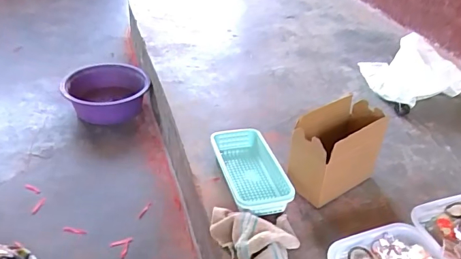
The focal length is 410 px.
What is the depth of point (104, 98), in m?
1.405
